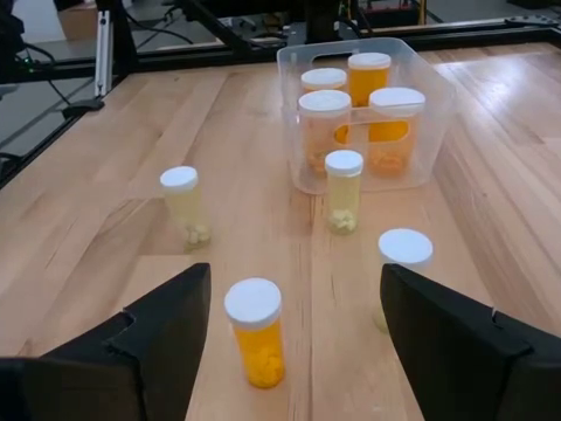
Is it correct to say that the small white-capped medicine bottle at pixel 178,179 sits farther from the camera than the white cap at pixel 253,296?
yes
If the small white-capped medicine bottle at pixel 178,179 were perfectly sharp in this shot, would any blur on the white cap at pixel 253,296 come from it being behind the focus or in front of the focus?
in front of the focus
